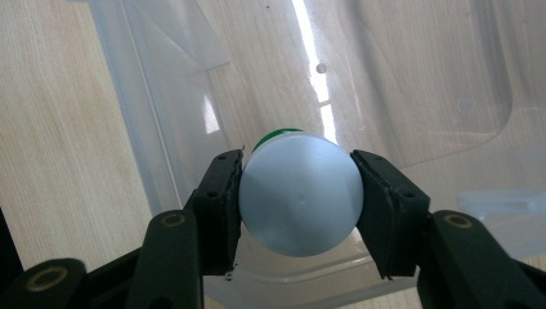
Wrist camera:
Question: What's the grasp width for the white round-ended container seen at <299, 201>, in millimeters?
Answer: About 38 mm, judging by the image.

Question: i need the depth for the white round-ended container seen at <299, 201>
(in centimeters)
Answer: Somewhere near 8.5 cm.

